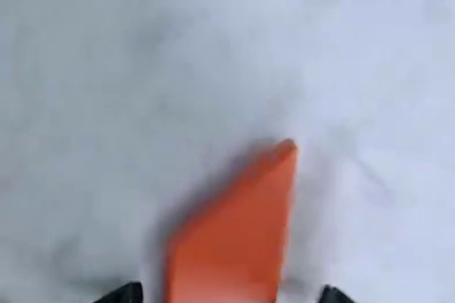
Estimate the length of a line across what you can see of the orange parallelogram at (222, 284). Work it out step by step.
Real size ≈ 2.6 cm
Edges: (163, 276), (276, 292)
Size in the image = sqrt((276 - 163)^2 + (292 - 276)^2) = 114 px
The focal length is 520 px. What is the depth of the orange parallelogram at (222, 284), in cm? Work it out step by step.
Distance = focal length * real size / size in the image = 520 * 2.6 / 114 = 11.9 cm
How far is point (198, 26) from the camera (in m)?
0.104
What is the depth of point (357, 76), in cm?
10.8
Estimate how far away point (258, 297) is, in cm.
11.9
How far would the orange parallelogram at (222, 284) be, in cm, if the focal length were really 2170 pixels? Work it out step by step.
Distance = focal length * real size / size in the image = 2170 * 2.6 / 114 = 49.5 cm
